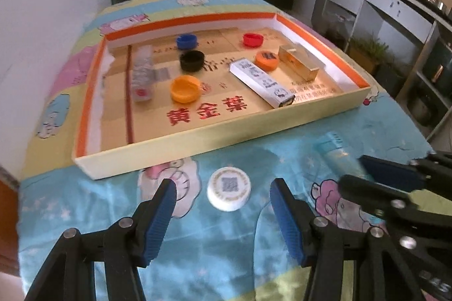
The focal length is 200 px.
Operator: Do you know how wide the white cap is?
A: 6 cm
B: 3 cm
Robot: B
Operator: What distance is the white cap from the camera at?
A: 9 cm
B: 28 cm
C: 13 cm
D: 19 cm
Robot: C
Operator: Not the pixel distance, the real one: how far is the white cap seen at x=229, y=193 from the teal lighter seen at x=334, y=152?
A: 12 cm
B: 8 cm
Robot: B
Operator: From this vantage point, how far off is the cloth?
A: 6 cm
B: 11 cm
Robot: B
